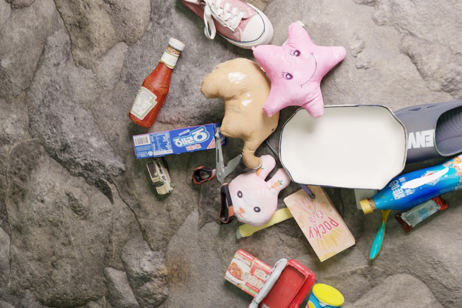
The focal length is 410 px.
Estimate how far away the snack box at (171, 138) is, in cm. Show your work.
Edges: (133, 147), (214, 135)
Real size ≈ 18.3 cm
Size in pixels = √((214 - 133)² + (147 - 135)²) = 82 px
Depth = focal length × real size / size in pixels = 410 × 18.3 / 82 = 91.5 cm
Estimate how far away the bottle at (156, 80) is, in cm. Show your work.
Edges: (179, 40), (137, 124)
Real size ≈ 20.9 cm
Size in pixels = √((179 - 137)² + (124 - 40)²) = 94 px
Depth = focal length × real size / size in pixels = 410 × 20.9 / 94 = 91.2 cm
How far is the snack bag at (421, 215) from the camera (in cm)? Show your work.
Edges: (400, 224), (442, 198)
Real size ≈ 9.9 cm
Size in pixels = √((442 - 400)² + (224 - 198)²) = 49 px
Depth = focal length × real size / size in pixels = 410 × 9.9 / 49 = 82.8 cm
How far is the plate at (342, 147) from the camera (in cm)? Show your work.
Edges: (279, 142), (406, 150)
Real size ≈ 25.2 cm
Size in pixels = √((406 - 279)² + (150 - 142)²) = 127 px
Depth = focal length × real size / size in pixels = 410 × 25.2 / 127 = 81.4 cm
